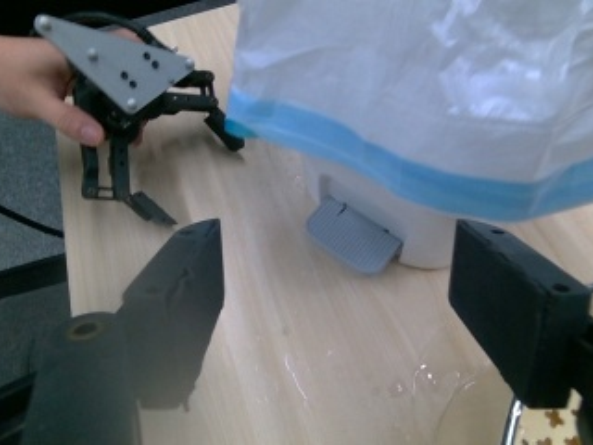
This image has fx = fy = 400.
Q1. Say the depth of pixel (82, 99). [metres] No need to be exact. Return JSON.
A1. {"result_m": 0.29}

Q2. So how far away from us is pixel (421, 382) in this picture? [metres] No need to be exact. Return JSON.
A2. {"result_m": 0.27}

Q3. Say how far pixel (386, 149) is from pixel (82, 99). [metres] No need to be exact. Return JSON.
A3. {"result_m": 0.24}

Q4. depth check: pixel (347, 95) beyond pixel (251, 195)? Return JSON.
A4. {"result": false}

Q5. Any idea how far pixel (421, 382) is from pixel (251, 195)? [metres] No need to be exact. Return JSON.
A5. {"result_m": 0.20}

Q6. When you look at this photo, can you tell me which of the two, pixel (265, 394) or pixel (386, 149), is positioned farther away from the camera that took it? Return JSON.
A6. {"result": "pixel (265, 394)"}

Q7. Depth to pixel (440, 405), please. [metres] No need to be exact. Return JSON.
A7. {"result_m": 0.27}

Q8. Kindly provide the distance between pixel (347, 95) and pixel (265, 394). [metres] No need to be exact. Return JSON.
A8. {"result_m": 0.21}

